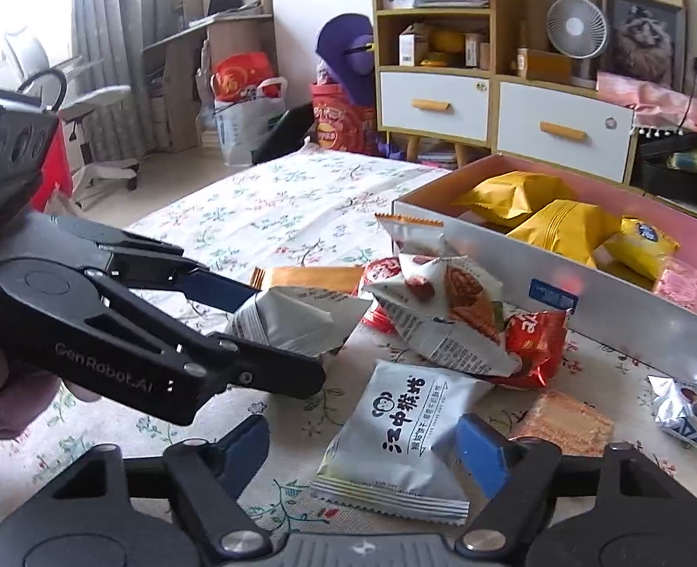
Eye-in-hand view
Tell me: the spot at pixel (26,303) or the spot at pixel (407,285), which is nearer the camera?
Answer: the spot at pixel (26,303)
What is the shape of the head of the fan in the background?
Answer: The head of the fan is round.
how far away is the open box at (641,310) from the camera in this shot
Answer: ~18.8cm
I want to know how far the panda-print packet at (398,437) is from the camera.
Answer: ~15.4cm
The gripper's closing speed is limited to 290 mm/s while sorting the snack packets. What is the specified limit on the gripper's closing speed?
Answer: 290 mm/s
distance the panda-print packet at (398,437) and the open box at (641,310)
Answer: ~15.7cm
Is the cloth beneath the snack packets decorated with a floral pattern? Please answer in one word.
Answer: Yes
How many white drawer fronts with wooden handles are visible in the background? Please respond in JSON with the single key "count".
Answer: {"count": 2}
